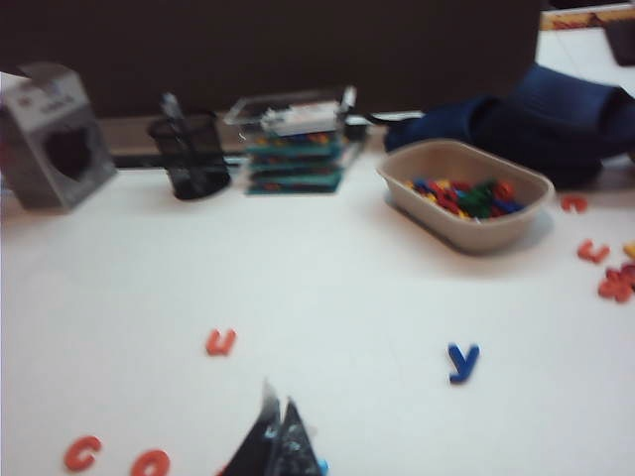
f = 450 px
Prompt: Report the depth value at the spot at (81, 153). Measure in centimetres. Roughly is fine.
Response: 68 cm

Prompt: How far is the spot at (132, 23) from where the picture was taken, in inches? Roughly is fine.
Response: 29 in

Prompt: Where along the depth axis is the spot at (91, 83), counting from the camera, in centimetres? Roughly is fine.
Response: 83 cm

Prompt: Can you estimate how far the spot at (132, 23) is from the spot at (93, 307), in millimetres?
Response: 508 mm

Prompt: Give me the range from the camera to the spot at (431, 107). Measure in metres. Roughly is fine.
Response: 0.70 m

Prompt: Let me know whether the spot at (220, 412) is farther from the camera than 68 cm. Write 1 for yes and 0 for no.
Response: 0

